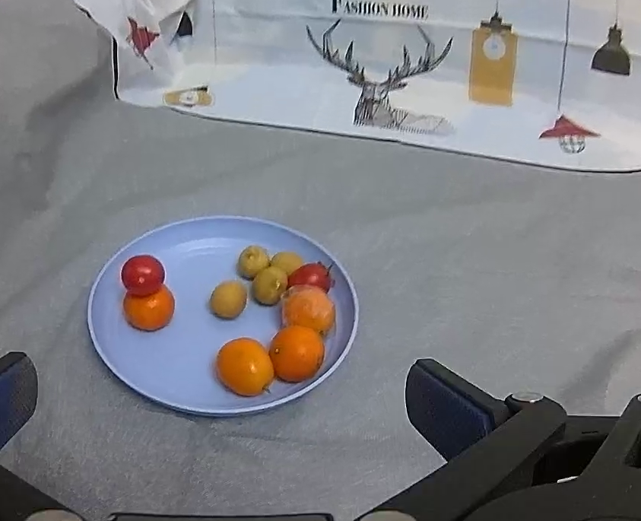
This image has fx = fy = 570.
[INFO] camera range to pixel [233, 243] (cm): 47.3
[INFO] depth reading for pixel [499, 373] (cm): 40.0
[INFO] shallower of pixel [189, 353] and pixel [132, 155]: pixel [189, 353]
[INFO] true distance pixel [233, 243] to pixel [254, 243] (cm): 1.7
